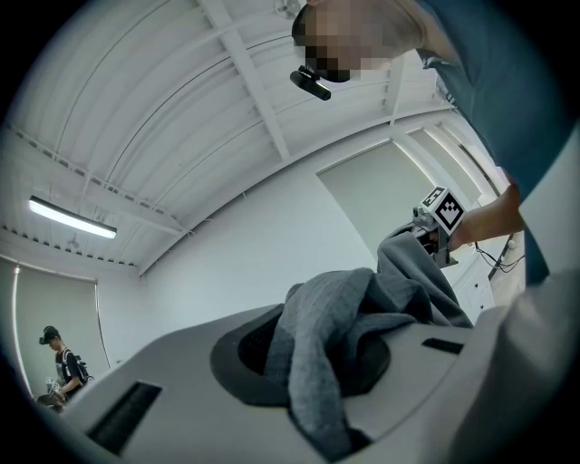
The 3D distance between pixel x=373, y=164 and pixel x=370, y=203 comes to 0.64 m.
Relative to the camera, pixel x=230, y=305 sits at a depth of 1.49 m.
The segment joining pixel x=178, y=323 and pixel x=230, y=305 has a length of 1.22 m.
